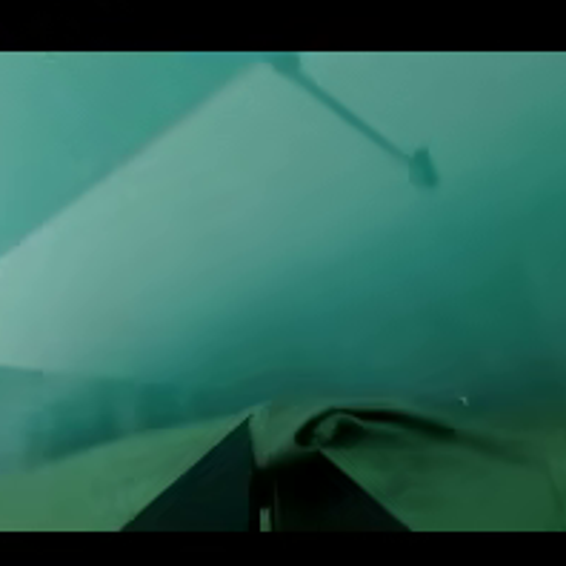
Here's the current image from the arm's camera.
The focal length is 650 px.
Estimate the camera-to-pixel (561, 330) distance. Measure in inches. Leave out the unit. 12
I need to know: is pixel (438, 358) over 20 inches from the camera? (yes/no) No.
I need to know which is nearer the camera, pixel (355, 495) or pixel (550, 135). pixel (355, 495)
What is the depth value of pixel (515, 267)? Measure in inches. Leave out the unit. 13
